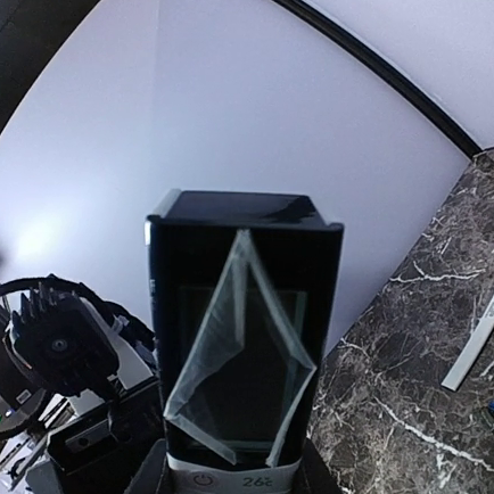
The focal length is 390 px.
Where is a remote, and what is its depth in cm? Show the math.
Pixel: (240, 360)
Edges: (157, 360), (321, 360)
Apparent size = 321 - 157 = 164 px
Real size ≈ 2.9 cm
Depth = focal length * real size / apparent size = 390 * 2.9 / 164 = 6.9 cm
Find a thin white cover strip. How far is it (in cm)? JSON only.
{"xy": [478, 337], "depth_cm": 40.1}
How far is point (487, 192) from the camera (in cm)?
59.1
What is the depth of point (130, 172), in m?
0.819
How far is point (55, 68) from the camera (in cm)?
80.1
